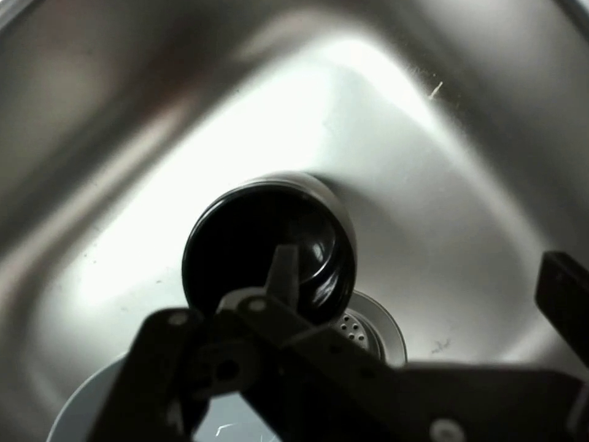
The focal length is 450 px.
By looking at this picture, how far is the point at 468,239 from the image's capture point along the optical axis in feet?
1.061

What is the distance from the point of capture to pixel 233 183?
1.068ft

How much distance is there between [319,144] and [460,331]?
17.5 cm

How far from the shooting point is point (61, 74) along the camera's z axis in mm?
306

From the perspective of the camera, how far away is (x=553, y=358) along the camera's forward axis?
320mm

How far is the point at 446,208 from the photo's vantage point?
1.055 feet

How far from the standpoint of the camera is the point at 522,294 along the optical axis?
0.326 m

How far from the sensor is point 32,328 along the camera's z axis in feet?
1.126

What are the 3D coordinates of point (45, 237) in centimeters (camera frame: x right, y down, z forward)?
(-17.6, 1.2, 33.3)

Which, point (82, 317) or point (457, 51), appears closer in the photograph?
point (457, 51)

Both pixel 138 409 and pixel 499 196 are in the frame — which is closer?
pixel 138 409

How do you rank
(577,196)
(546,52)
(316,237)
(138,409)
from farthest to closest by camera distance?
(577,196), (546,52), (316,237), (138,409)

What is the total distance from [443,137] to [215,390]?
0.257m

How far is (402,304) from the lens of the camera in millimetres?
331

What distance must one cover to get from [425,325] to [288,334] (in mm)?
255

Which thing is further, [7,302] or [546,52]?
[7,302]

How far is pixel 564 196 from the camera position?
31.4 centimetres

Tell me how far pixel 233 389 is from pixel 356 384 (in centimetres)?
4.9

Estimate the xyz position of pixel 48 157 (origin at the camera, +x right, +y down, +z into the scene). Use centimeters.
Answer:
(-16.7, -4.3, 31.9)

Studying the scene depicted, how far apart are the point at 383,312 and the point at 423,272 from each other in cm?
4.2

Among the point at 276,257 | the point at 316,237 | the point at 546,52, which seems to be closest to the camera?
the point at 276,257

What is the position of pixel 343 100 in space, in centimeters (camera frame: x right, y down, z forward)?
(3.5, -8.5, 31.6)

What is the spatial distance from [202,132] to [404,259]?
0.171 meters
